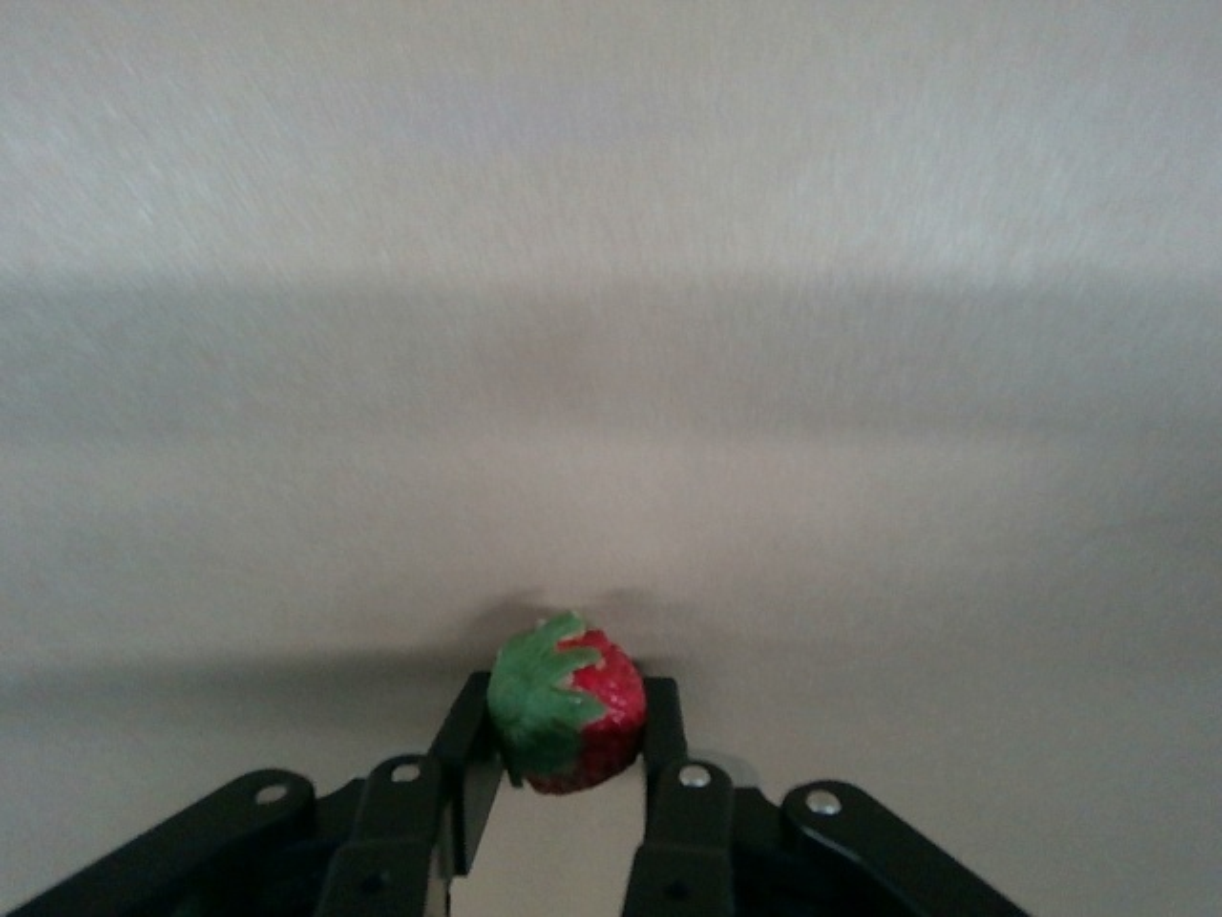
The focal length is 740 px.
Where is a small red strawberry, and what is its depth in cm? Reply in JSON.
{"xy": [568, 703], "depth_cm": 13.3}
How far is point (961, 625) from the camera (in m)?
0.16
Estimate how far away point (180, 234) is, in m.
0.13
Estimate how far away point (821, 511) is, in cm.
15.3
